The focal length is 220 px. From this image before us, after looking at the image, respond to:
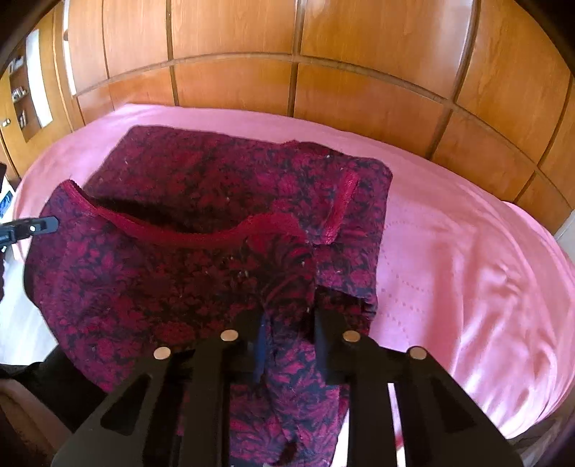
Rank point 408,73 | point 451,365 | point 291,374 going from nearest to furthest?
point 291,374
point 451,365
point 408,73

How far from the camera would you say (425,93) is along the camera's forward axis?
357mm

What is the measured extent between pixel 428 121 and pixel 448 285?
425 mm

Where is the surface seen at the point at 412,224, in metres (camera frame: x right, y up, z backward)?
(0.185, 0.024, -0.286)

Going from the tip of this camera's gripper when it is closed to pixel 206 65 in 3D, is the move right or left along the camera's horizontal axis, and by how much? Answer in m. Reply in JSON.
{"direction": "left", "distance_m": 0.227}

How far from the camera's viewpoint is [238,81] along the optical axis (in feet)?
1.569

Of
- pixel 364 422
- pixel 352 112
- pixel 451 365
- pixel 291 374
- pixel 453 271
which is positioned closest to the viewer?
pixel 364 422

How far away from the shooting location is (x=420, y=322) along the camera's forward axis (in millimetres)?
204

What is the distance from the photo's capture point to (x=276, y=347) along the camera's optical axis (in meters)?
0.100

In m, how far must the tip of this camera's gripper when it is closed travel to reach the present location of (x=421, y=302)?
0.186

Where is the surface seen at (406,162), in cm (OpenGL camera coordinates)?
(24.4, 16.0, -38.2)

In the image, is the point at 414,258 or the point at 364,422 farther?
the point at 414,258

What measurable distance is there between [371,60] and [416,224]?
38.5 centimetres

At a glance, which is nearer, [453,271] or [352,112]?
[453,271]

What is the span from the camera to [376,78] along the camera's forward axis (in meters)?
0.380

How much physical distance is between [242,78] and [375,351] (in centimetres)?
64.3

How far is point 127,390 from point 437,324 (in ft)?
0.933

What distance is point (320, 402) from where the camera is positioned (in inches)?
4.04

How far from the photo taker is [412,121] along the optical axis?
0.432 metres

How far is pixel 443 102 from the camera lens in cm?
34.9

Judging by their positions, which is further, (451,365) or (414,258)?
(414,258)

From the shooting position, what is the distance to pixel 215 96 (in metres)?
0.528

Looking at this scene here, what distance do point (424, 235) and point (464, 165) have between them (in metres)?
0.399

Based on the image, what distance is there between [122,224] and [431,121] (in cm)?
63.8

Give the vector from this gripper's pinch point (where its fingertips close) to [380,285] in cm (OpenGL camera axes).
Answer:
(10.4, -1.4, -9.9)

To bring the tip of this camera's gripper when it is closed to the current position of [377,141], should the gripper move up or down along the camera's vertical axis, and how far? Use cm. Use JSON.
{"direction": "up", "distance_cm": 24.8}

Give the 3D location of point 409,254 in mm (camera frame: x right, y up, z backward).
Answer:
(161, -18, -256)
